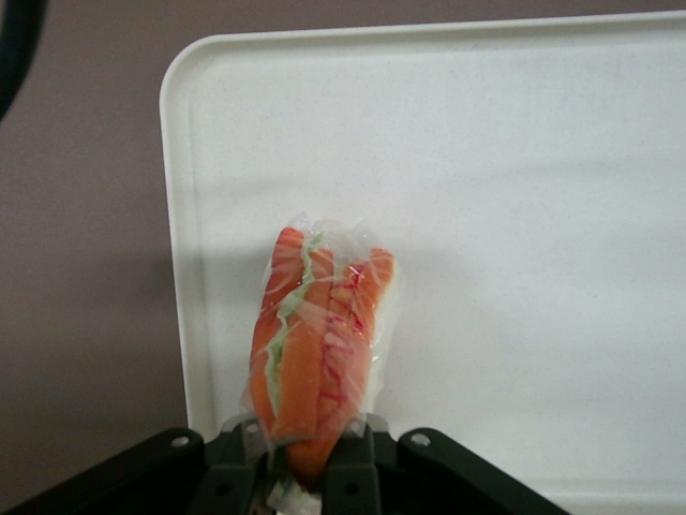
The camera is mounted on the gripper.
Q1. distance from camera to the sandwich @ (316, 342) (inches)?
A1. 4.7 in

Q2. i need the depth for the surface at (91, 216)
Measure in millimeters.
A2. 236 mm

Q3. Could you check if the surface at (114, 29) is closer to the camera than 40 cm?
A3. yes

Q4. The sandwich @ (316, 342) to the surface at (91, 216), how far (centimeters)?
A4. 18.6 cm

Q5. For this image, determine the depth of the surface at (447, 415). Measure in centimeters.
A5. 23.9 cm

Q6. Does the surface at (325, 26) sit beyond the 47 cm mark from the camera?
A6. no

